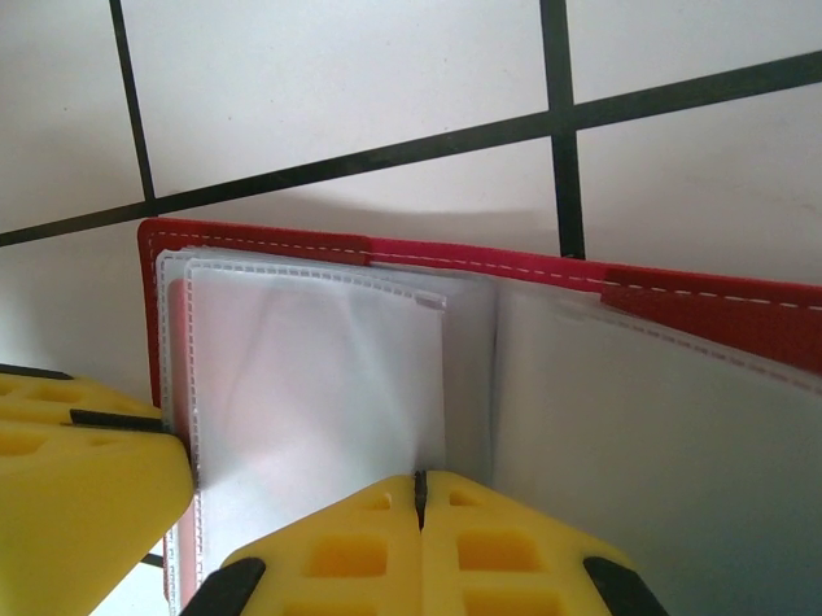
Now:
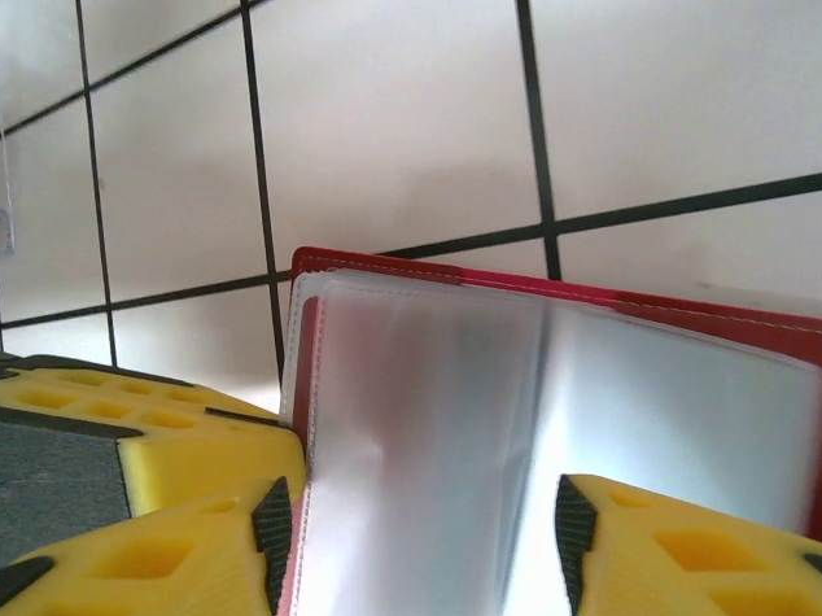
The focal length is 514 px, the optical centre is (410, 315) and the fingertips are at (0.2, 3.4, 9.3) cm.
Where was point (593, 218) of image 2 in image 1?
[636, 99]
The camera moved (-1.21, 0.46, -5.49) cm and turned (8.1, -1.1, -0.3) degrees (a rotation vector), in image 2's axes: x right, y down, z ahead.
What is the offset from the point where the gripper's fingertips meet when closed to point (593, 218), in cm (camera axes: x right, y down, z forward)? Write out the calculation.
In image 1: (636, 99)
Lens distortion: small
Corrected for the turn = (636, 99) rotated by (-8.1, 1.1, 0.3) degrees = (638, 180)
Shift in x = 638 - 593 = 45 px
Pixels from centre = 638 - 410 = 228 px
Depth = (focal length * move right - pixels from centre * move ahead) / shift = (514 * (-1.21) - 228 * (-5.49)) / 45 = (-621.94 - (-1251.72)) / 45 = 629.78 / 45 = 14.0 cm
Right of the camera = (x - centre x) * depth / focal length = (593 - 410) * 14.0 / 514 = 5.0 cm
Down from the camera = (y - centre y) * depth / focal length = (218 - 315) * 14.0 / 514 = -2.6 cm
From the fingertips = (right, down, depth) - fingertips = (5.0, -2.6, 14.0) - (0.2, 3.4, 9.3) = (4.8, -6.0, 4.7) cm
Between the fingers? no
